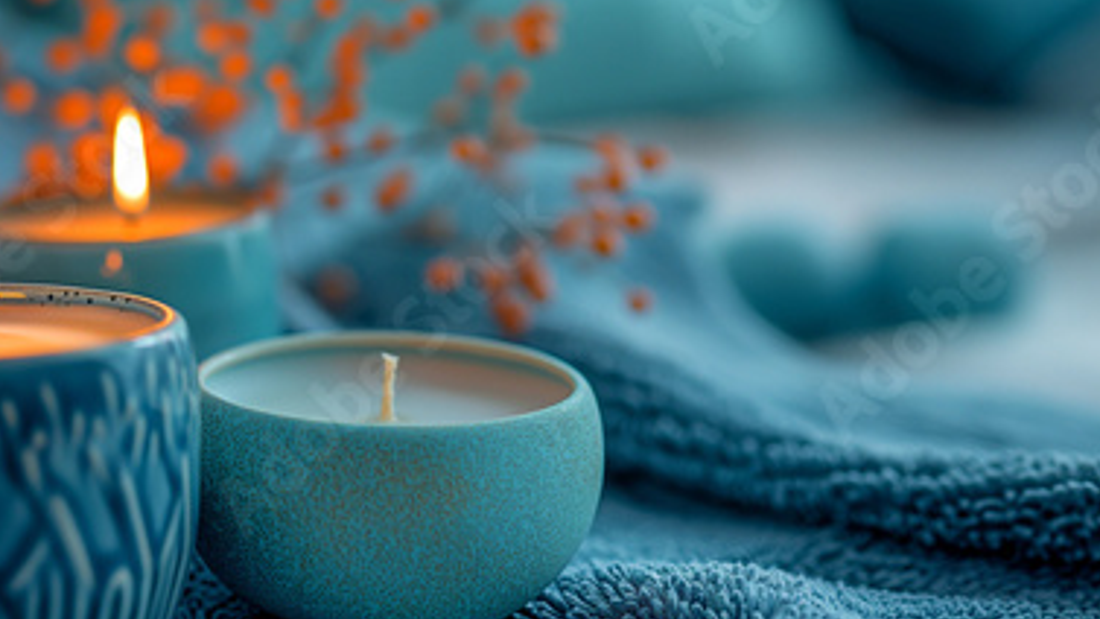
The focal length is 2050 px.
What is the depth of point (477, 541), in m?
0.41
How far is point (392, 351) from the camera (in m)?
0.48
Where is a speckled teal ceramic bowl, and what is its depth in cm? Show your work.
Position in the image: (395, 483)
Opposite edges: (202, 480), (599, 480)
Span in pixels = 599 − 202 = 397 px
Real span ≈ 7.9 cm
Depth = focal length × real span / span in pixels = 2050 × 7.9 / 397 = 40.8 cm
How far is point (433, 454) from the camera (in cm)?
40.1
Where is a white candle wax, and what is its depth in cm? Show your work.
Position in the image: (363, 386)
Opposite edges: (202, 383), (570, 389)
Span in pixels = √((570 − 202)² + (389 − 383)²) = 368 px
Real span ≈ 8.4 cm
Depth = focal length × real span / span in pixels = 2050 × 8.4 / 368 = 46.8 cm
